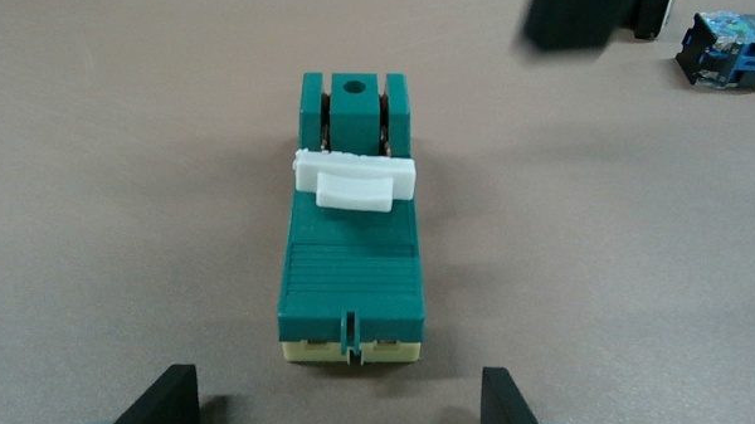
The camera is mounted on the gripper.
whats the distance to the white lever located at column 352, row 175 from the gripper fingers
7.4 centimeters

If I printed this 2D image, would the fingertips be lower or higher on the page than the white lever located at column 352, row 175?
Lower

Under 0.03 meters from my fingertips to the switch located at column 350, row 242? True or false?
False

